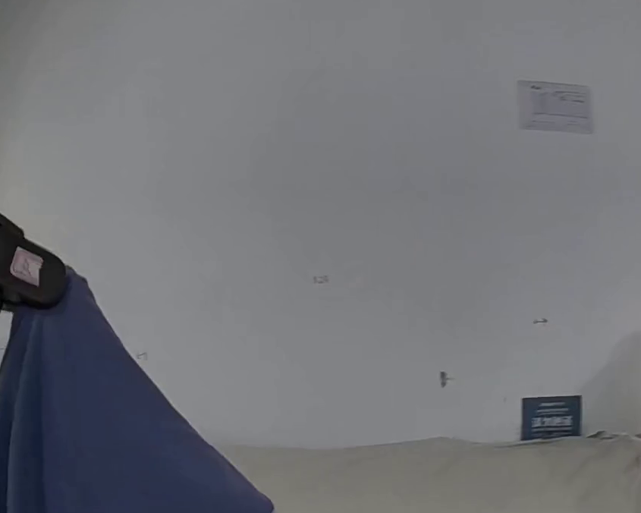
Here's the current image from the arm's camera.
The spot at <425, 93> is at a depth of 121.0 cm.
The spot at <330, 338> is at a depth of 120.8 cm.
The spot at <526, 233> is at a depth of 108.7 cm.
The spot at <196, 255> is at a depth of 135.7 cm.
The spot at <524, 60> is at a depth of 113.9 cm.
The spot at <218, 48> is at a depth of 143.1 cm.
